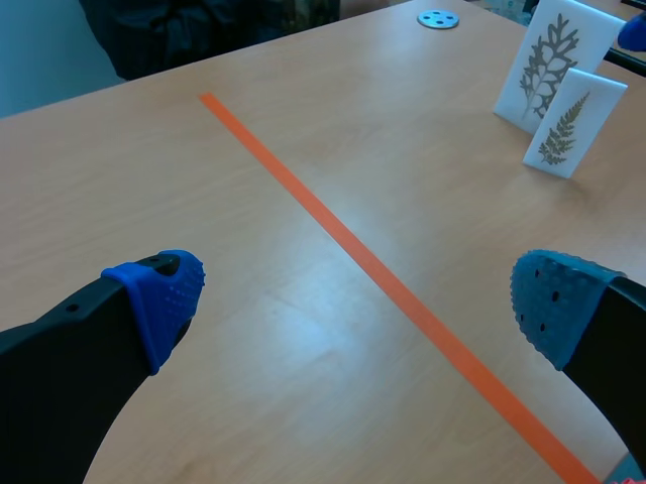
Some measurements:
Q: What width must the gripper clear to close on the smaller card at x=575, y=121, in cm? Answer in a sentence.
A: The real-world width of the smaller card at x=575, y=121 is close to 5.7cm.
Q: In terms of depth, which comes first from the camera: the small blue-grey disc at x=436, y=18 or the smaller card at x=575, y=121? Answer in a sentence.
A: Between the small blue-grey disc at x=436, y=18 and the smaller card at x=575, y=121, the one that comes first in depth is the smaller card.
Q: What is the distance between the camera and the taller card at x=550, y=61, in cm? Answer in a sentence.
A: The distance from the camera to the taller card at x=550, y=61 is 44.9cm.
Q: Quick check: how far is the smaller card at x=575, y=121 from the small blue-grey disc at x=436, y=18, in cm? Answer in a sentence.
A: The real-world distance between the smaller card at x=575, y=121 and the small blue-grey disc at x=436, y=18 is approximately 43.1cm.
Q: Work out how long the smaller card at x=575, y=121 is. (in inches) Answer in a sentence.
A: From one end to the other, the smaller card at x=575, y=121 is roughly 4.5in.
